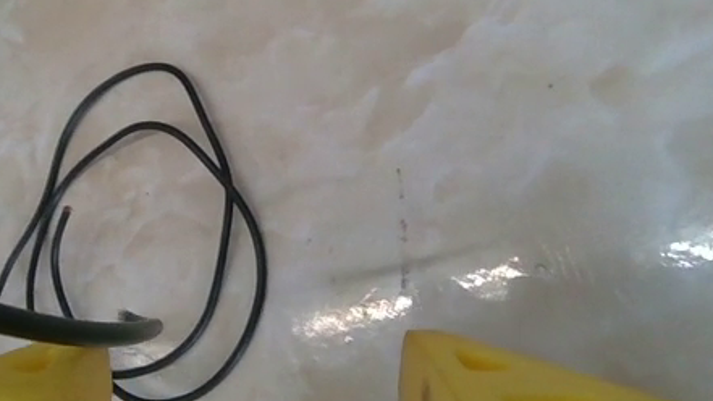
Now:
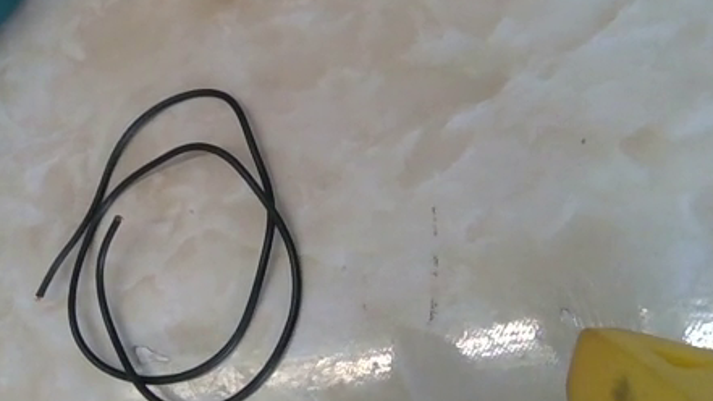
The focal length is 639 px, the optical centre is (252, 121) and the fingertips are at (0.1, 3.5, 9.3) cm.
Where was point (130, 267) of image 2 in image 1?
[89, 258]
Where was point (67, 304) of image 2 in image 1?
[25, 302]
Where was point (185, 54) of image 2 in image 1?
[126, 27]
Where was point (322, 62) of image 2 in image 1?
[271, 24]
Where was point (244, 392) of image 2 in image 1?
[216, 378]
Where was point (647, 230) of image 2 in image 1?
[622, 175]
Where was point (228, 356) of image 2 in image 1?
[197, 343]
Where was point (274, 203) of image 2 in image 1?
[231, 179]
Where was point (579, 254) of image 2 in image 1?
[553, 206]
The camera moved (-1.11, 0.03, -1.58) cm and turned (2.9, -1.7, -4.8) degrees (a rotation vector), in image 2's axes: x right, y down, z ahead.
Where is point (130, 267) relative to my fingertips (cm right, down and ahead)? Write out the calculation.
Match in image 1: (89, 258)
Lens distortion: small
With the camera's turn undone = (89, 258) rotated by (-2.9, 1.7, 4.8) degrees = (95, 278)
Shift in x = 95 − 130 = -35 px
Pixels from centre = 95 − 252 = -157 px
Depth = (focal length × move right − pixels from centre × move ahead) ÷ shift = (639 × (-1.11) − (-157) × (-1.58)) ÷ (-35) = (-709.29 − 248.06) ÷ (-35) = -957.35 ÷ (-35) = 27.4 cm
Right of the camera = (x − centre x) × depth ÷ focal length = (130 − 252) × 27.4 ÷ 639 = -5.2 cm
Down from the camera = (y − centre y) × depth ÷ focal length = (267 − 121) × 27.4 ÷ 639 = 6.3 cm
From the fingertips = (right, down, depth) − fingertips = (-5.2, 6.3, 27.4) − (0.1, 3.5, 9.3) = (-5.3, 2.8, 18.1) cm
Between the fingers? no
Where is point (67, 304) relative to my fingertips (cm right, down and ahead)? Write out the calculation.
Match in image 1: (25, 302)
Lens distortion: small
With the camera's turn undone = (25, 302) rotated by (-2.9, 1.7, 4.8) degrees = (27, 316)
Shift in x = 27 − 67 = -40 px
Pixels from centre = 27 − 252 = -225 px
Depth = (focal length × move right − pixels from centre × move ahead) ÷ shift = (639 × (-1.11) − (-225) × (-1.58)) ÷ (-40) = (-709.29 − 355.5) ÷ (-40) = -1064.79 ÷ (-40) = 26.6 cm
Right of the camera = (x − centre x) × depth ÷ focal length = (67 − 252) × 26.6 ÷ 639 = -7.7 cm
Down from the camera = (y − centre y) × depth ÷ focal length = (304 − 121) × 26.6 ÷ 639 = 7.6 cm
From the fingertips = (right, down, depth) − fingertips = (-7.7, 7.6, 26.6) − (0.1, 3.5, 9.3) = (-7.8, 4.1, 17.3) cm
Between the fingers? no
